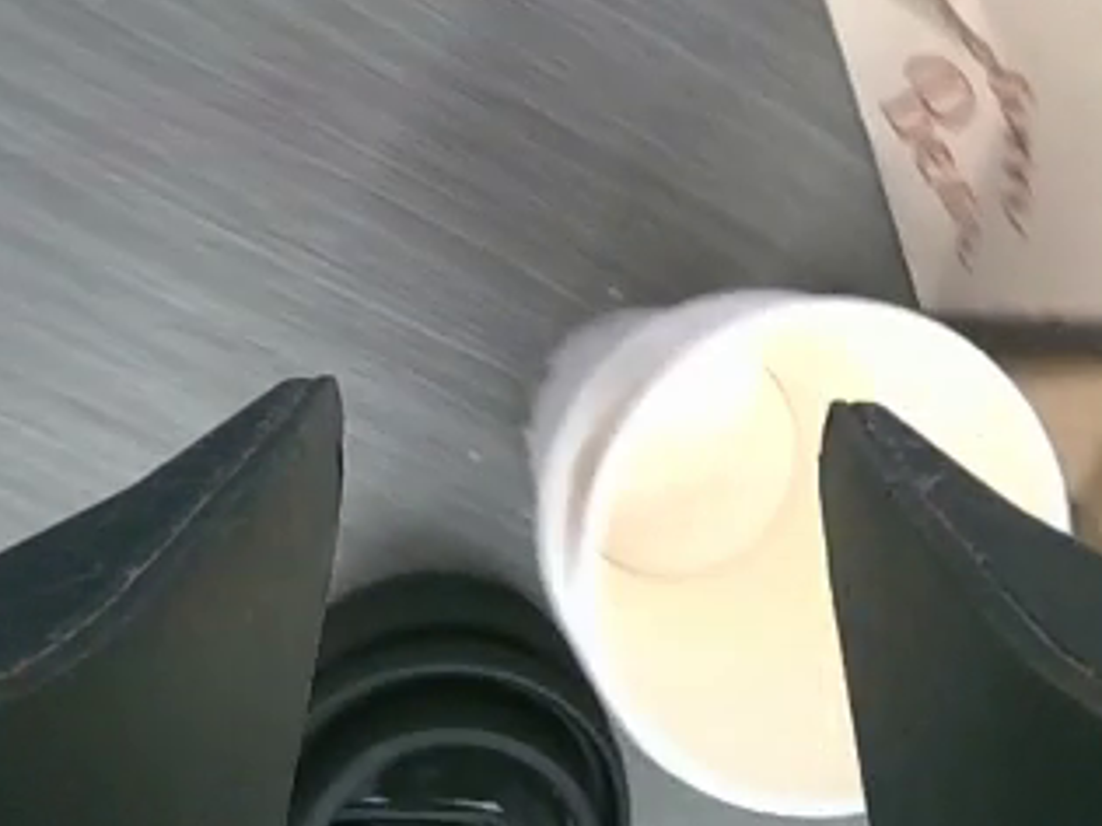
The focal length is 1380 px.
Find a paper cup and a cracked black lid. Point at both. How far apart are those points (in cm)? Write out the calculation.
Paper cup: at (708, 652), depth ≈ 26.3 cm
Cracked black lid: at (460, 799), depth ≈ 30.5 cm
Gap in the image plane ≈ 6.9 cm
Depth gap = 30.5 − 26.3 = 4.2 cm
Total distance = √(gap in the image plane² + depth gap²) = √(6.9² + 4.2²) = 8.1 cm
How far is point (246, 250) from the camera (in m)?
0.353
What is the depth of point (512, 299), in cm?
36.8
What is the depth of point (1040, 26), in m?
0.312
